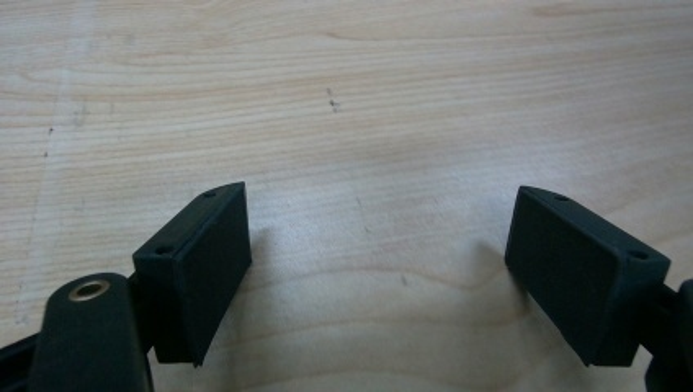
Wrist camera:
* **range to the surface at (260,340):** 9.4 cm.
* **far object the surface at (380,319) vs the surface at (177,62):** The surface at (177,62).
* **the surface at (309,108) depth (from camera):** 12.9 cm.
* **the surface at (260,234) → the surface at (610,173) length:** 11.5 cm.
